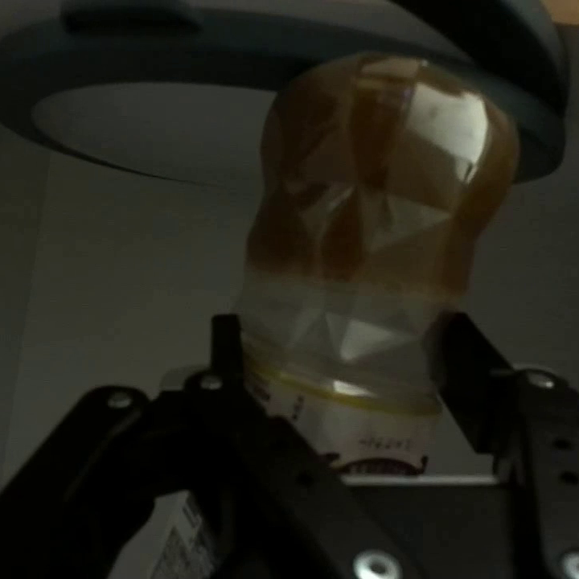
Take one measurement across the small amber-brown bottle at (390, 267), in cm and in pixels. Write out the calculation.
True size ≈ 6.1 cm
Opposite edges: (253, 225), (465, 290)
Apparent size = √((465 - 253)² + (290 - 225)²) = 222 px
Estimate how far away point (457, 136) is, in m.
0.147
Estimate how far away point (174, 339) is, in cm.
45.7
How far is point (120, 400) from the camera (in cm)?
11.5
